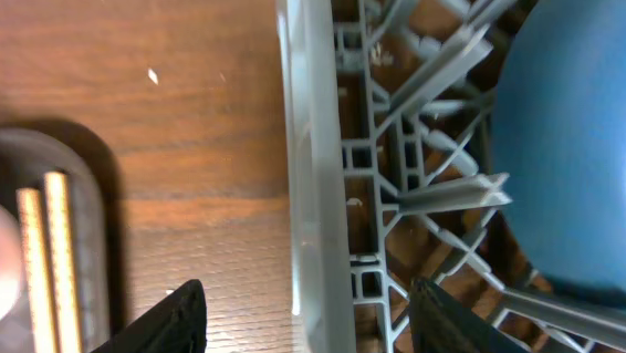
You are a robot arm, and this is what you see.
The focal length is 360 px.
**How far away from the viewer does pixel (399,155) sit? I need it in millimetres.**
196 millimetres

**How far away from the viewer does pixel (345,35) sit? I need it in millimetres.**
204 millimetres

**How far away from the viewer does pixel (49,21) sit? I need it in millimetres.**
205 millimetres

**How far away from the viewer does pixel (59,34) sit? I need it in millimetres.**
204 millimetres

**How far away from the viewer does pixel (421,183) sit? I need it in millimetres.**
195 millimetres

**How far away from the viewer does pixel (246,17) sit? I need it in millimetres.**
217 millimetres

